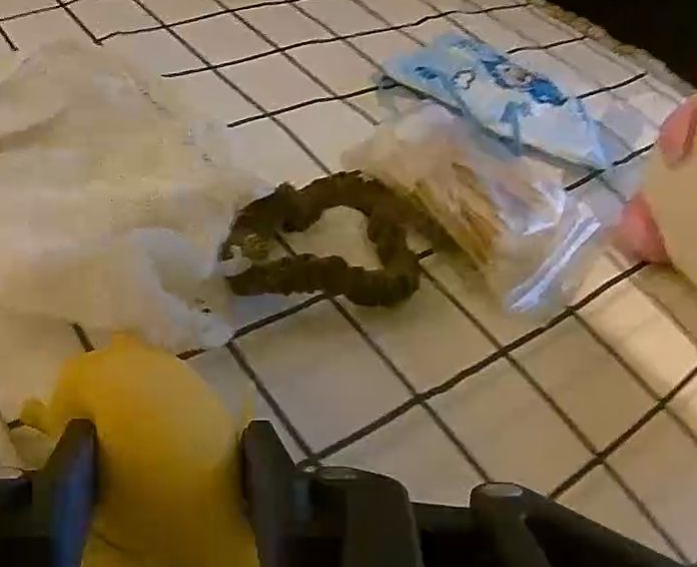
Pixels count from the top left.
the yellow duck toy @ x=165, y=473-the point at x=604, y=386 closer to camera: The yellow duck toy @ x=165, y=473.
depth to the point at x=41, y=316: 20.9 centimeters.
the point at x=64, y=307 distance to camera: 20.6 centimeters.
the point at x=24, y=253 distance to camera: 22.1 centimeters.
estimated depth of the point at x=410, y=213: 26.3 centimeters.
the point at x=388, y=236 distance from viewpoint: 25.8 centimeters.
estimated depth of the point at x=271, y=144: 29.2 centimeters.
